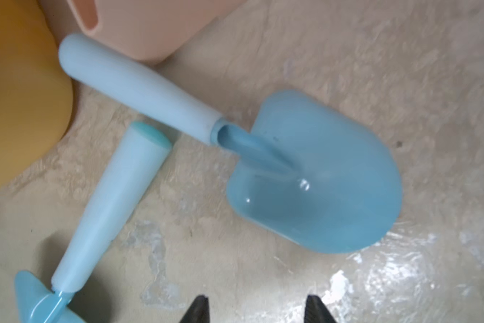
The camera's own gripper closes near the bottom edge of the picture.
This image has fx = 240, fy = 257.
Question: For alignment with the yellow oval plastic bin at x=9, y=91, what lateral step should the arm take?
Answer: left by 12.7 centimetres

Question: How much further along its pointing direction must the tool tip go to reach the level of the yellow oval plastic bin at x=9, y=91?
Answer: 6.5 centimetres

